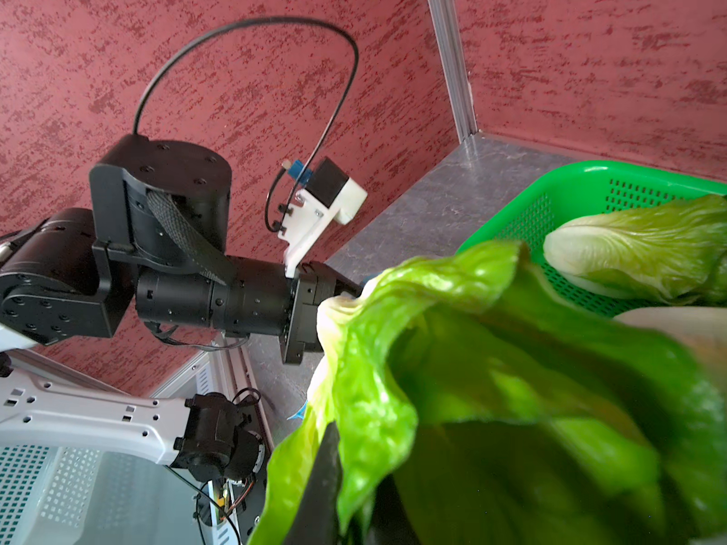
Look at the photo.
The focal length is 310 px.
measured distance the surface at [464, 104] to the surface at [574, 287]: 50 cm
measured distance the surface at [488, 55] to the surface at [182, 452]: 82 cm
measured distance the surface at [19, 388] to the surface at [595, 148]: 90 cm
